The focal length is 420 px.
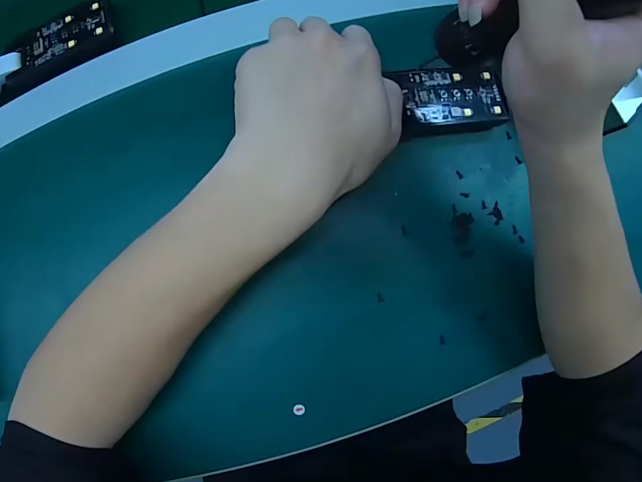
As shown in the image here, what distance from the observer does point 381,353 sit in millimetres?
285

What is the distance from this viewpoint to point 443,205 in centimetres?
29.1

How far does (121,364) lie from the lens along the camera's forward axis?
0.19 meters

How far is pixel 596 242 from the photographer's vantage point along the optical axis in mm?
188

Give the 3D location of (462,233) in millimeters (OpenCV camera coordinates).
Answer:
(104, -5, 292)

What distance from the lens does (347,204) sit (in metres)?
0.29

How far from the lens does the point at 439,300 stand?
0.29 m

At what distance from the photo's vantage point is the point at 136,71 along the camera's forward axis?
0.28 m

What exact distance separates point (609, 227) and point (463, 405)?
0.93m

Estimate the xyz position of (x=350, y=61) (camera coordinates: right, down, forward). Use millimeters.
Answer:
(16, -94, 203)

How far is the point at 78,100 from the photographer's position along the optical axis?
26.9cm

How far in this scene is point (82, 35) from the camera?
0.852 feet

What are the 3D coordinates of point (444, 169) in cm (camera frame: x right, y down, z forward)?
(9.1, -5.2, 29.2)

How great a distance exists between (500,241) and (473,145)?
75 mm
